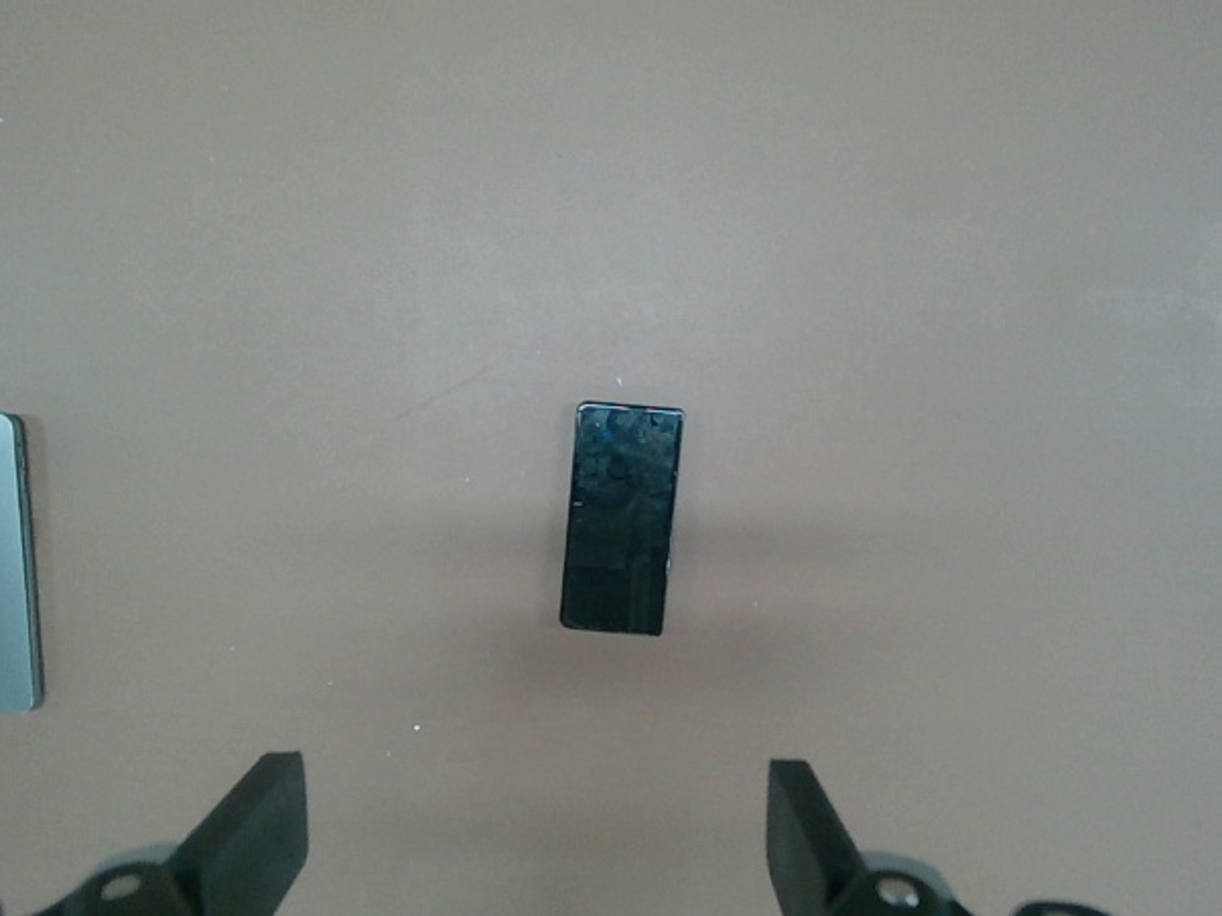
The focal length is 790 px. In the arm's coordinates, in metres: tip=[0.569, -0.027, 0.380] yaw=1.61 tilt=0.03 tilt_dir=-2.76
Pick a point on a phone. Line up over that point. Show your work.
Phone: at (624, 445)
Going straight down, the gripper lands at: (580, 529)
Gap right in the image ≈ 0.030 m
Gap up in the image ≈ 0.056 m
Image right, in the arm's axes = (cos(yaw), sin(yaw)) = (cos(1.61), sin(1.61)) = (-0.039, 0.999)
Image up, in the arm's axes = (-sin(yaw), cos(yaw)) = (-0.999, -0.039)
Move = gap right · image right + gap up · image up = 0.030 · (-0.039, 0.999) + 0.056 · (-0.999, -0.039) = (-0.057, 0.028) m
Goal = tip + move = (0.569, -0.027) + (-0.057, 0.028) = (0.512, 0.001) m
Distance to move = √((-0.057)² + 0.028²) = 0.064 m
Lined up to begin with (within 0.02 m)? 0.064 ≥ 0.02, so no
